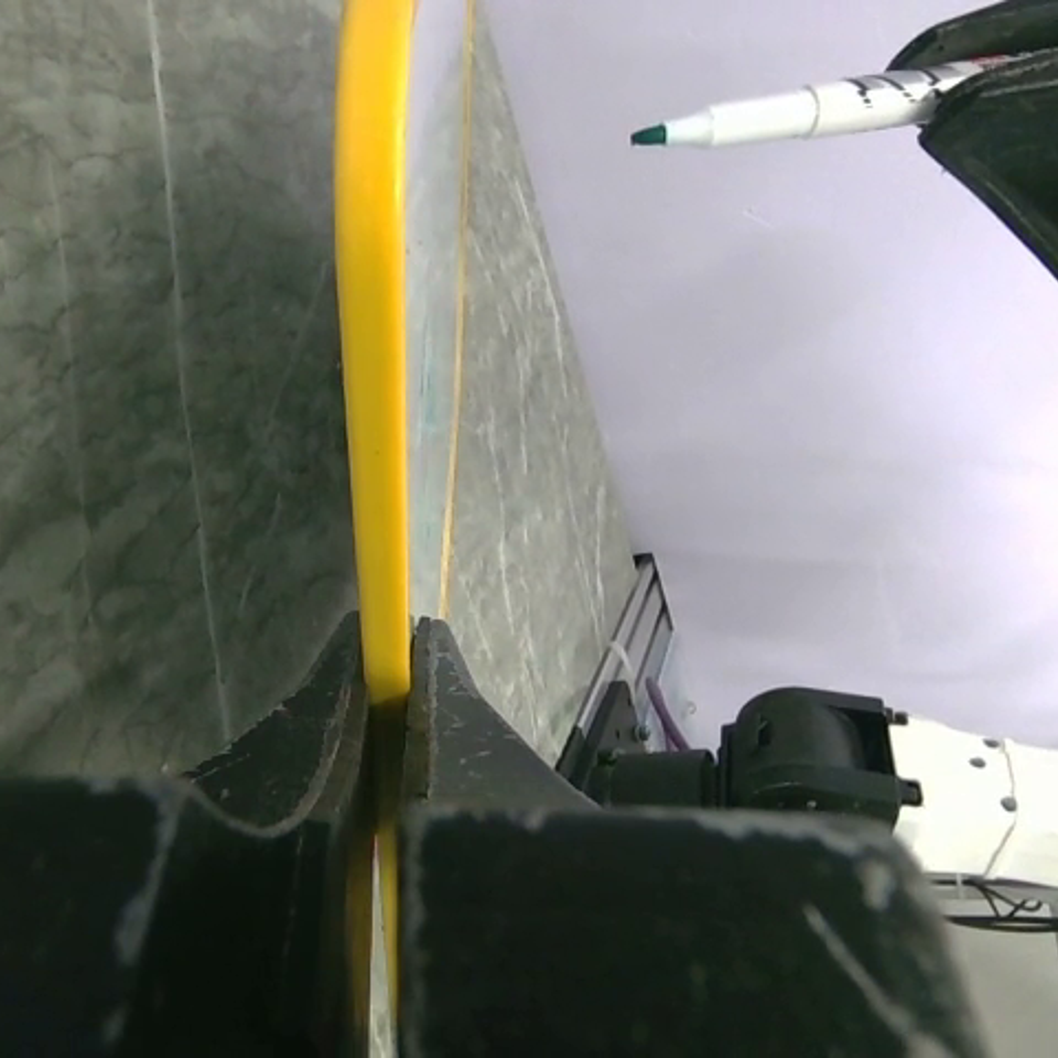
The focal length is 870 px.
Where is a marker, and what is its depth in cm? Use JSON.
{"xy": [794, 113], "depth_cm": 16.2}
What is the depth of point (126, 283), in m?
0.23
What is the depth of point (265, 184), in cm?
30.1
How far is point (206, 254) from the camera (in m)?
0.26
